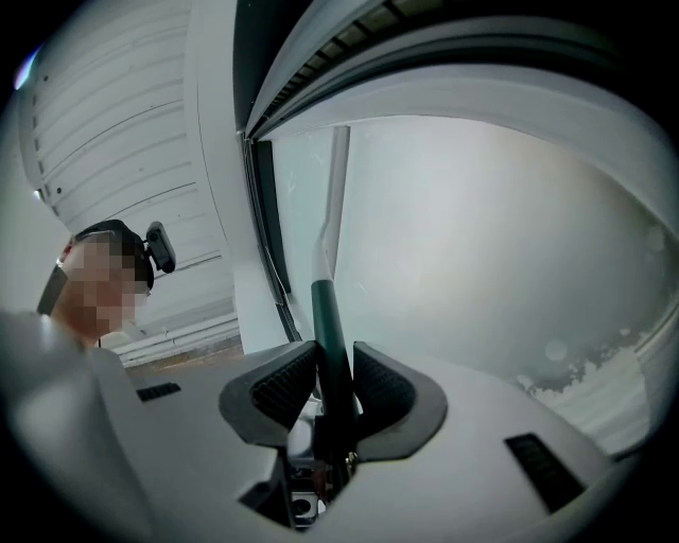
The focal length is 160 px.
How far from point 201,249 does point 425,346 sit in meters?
1.923

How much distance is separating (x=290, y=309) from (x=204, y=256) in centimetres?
131.6

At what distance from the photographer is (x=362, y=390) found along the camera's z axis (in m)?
0.083

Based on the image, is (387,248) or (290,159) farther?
(290,159)

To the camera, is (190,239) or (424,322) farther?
(190,239)

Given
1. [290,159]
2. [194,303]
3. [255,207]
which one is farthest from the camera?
[194,303]

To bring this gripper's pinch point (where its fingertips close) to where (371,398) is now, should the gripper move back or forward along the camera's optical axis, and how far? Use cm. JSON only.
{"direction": "back", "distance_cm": 3.1}

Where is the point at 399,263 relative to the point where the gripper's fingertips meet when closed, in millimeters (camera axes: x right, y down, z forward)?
(69, -57, 52)

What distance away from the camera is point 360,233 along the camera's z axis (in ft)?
0.645

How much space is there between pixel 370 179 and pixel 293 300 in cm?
82.8

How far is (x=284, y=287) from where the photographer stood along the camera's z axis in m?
0.879

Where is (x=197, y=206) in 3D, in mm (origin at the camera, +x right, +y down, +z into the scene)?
(-1248, -545, 1100)

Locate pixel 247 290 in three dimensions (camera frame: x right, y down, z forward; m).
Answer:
(-0.622, 0.153, 1.006)

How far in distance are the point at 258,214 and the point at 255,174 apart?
14.5cm

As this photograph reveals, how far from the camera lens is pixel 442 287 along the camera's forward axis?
13.1 centimetres

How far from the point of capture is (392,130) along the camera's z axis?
0.123m

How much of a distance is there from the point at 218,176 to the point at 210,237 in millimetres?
670

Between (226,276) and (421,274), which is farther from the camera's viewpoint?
(226,276)

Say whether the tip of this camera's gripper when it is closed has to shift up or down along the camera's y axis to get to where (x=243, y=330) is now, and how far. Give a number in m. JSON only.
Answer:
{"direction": "down", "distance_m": 0.298}

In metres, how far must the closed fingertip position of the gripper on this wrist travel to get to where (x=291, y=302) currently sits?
0.814

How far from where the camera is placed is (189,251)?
1.271m

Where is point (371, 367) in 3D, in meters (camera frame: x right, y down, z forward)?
(0.017, 0.053, 0.076)

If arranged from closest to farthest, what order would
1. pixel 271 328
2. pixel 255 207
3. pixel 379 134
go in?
pixel 379 134 < pixel 255 207 < pixel 271 328

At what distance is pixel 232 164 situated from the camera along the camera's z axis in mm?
910

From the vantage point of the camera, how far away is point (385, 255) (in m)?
0.172

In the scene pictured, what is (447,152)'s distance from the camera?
0.088m

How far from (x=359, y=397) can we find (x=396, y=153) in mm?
200
